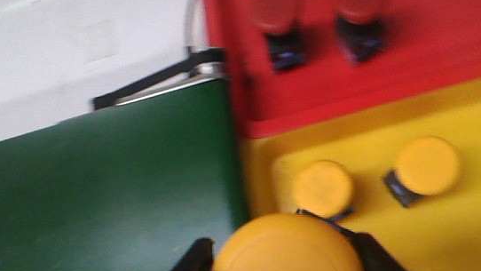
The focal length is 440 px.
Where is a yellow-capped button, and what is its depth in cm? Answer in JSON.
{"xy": [322, 187], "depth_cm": 27.8}
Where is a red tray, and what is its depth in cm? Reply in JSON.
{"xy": [472, 13], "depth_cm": 37.5}
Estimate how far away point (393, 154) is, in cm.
35.3
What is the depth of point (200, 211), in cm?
29.4
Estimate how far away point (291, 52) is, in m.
0.352
